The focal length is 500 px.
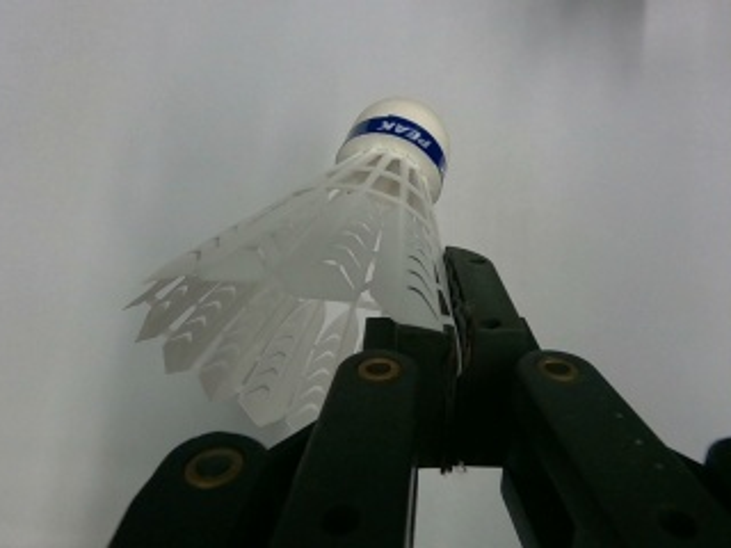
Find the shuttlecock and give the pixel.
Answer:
(350, 240)

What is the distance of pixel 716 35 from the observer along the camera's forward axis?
263 millimetres

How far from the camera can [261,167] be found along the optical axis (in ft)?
0.838

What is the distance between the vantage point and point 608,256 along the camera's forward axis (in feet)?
0.812

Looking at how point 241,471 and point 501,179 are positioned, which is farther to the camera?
point 501,179

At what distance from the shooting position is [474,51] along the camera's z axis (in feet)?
0.867

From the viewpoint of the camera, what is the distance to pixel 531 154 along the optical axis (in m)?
0.255

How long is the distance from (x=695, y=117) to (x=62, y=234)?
0.334m

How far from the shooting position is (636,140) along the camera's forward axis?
256 mm

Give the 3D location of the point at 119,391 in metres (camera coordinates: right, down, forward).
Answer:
(-0.116, 0.056, 0.240)

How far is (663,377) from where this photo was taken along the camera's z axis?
239 millimetres

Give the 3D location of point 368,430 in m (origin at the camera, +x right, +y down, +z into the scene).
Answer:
(0.000, 0.020, 0.062)

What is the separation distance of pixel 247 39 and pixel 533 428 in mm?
260

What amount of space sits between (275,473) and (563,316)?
0.212 meters

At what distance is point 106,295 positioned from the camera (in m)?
0.247

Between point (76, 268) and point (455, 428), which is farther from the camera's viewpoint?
point (76, 268)

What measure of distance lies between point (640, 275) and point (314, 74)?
0.199 metres
